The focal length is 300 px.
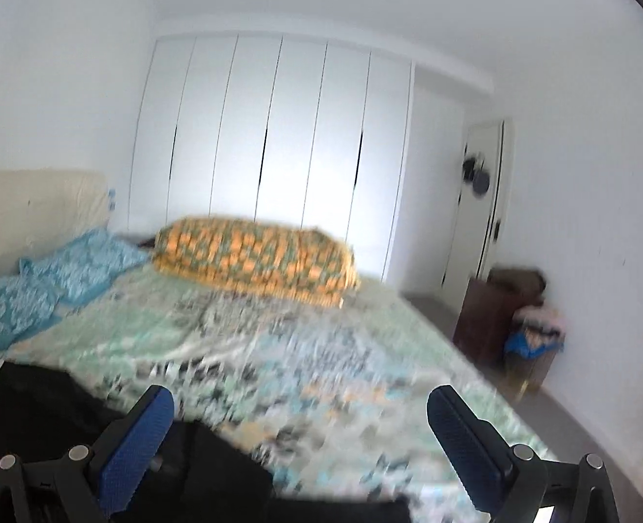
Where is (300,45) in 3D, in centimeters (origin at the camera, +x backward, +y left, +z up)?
(-216.6, 13.5, 194.2)

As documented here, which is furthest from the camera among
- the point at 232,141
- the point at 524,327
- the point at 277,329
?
the point at 232,141

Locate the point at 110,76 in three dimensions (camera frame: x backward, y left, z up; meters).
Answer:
(-1.506, 1.497, 1.461)

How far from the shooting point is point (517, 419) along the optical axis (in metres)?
0.59

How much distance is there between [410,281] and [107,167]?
10.421 feet

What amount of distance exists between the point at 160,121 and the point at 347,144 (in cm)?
162.7

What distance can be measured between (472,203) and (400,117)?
1220 mm

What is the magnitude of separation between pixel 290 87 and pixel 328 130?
512 millimetres

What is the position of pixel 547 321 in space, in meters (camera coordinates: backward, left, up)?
(-1.467, -1.436, -0.315)

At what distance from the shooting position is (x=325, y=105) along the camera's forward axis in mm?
2321

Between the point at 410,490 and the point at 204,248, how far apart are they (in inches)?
46.26

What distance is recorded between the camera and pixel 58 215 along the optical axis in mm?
1064

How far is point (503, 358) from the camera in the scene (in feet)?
5.84

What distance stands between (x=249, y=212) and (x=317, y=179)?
63.2 centimetres

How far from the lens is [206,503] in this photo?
11.68 inches

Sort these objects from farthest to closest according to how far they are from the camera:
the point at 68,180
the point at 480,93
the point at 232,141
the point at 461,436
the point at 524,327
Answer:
the point at 480,93 > the point at 232,141 > the point at 524,327 > the point at 68,180 > the point at 461,436

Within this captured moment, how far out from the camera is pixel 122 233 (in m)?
2.27

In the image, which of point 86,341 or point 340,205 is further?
point 340,205

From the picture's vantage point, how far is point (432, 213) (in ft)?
10.33

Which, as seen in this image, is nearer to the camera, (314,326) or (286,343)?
(286,343)

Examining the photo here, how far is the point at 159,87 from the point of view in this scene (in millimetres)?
2063

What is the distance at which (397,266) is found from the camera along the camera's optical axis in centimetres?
320.4

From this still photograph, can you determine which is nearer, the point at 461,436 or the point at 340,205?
the point at 461,436
